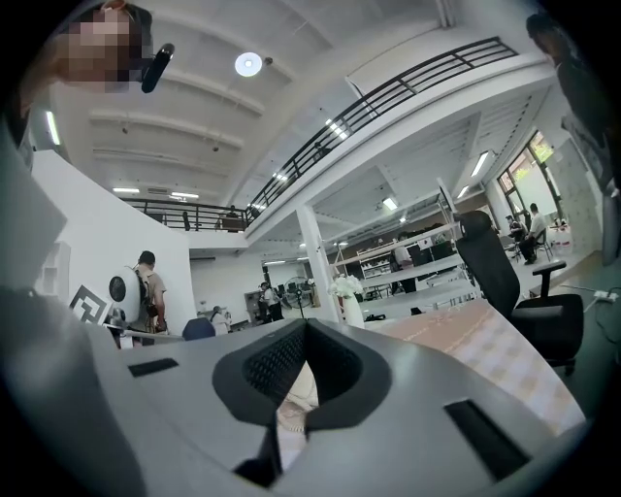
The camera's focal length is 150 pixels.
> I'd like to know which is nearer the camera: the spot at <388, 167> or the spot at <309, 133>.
The spot at <388, 167>.
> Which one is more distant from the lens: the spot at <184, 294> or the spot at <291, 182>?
The spot at <291, 182>.
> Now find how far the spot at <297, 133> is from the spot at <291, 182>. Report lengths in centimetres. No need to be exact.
Roughly 323 centimetres.
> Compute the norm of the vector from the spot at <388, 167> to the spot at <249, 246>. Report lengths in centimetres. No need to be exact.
Roughly 404 centimetres.
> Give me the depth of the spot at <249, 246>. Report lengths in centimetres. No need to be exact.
Roughly 424 centimetres.
